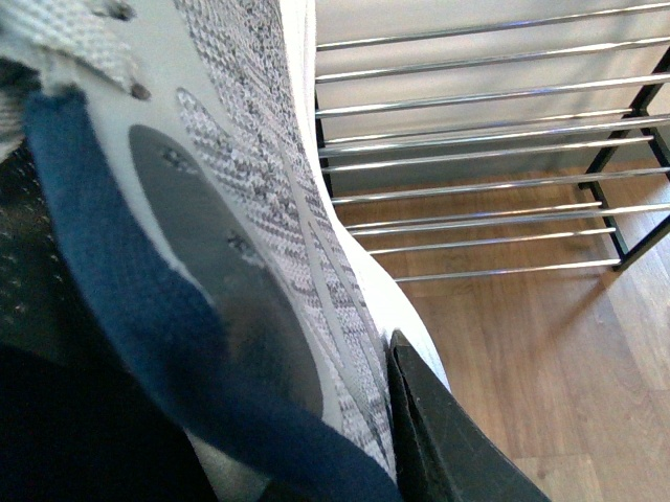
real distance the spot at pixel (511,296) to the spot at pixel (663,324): 22.9 cm
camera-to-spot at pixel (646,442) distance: 57.6 cm
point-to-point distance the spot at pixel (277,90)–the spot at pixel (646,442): 72.2 cm
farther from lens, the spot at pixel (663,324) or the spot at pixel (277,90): The spot at pixel (663,324)
